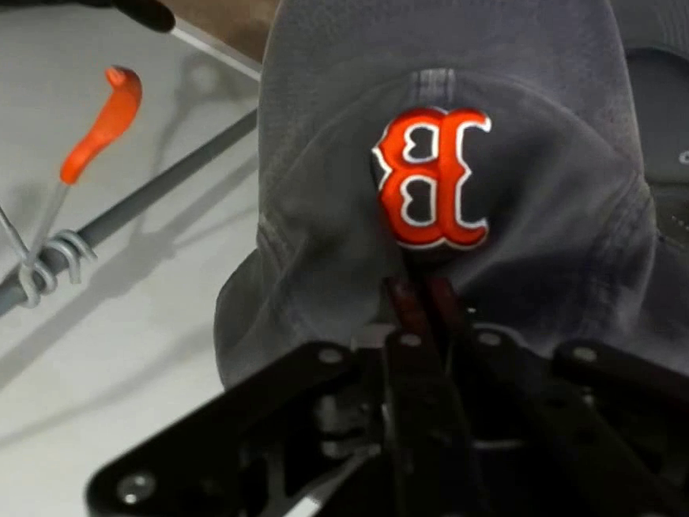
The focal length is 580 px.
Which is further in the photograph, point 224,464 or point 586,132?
point 586,132

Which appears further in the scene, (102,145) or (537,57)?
(102,145)

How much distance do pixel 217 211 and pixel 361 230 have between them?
907 millimetres

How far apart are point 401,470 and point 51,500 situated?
644 millimetres

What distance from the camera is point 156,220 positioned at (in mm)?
965

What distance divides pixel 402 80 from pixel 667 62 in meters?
0.26

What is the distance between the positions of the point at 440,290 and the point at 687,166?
25.9 cm

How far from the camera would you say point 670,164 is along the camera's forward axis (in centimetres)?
34.6

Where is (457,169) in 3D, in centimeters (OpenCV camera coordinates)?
(3.3, -2.6, 17.2)

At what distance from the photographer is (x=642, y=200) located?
0.18 meters

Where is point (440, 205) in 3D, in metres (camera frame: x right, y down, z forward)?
(0.028, -0.016, 0.173)

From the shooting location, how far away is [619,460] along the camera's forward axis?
8.4 cm

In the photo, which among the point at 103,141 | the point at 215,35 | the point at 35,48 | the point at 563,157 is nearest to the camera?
the point at 563,157

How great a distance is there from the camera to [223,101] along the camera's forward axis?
1.36m

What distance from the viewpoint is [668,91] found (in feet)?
1.16

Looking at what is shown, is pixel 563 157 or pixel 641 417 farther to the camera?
pixel 563 157

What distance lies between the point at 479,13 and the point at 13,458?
654 millimetres

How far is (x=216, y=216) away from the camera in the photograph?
3.402 feet

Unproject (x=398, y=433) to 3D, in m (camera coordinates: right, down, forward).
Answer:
(0.008, 0.027, 0.091)

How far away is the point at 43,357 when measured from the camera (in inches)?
27.71

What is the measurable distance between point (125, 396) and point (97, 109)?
681 millimetres

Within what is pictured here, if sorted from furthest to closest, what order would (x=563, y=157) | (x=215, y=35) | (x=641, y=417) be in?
(x=215, y=35) → (x=563, y=157) → (x=641, y=417)

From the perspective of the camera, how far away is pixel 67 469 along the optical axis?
62.2 cm
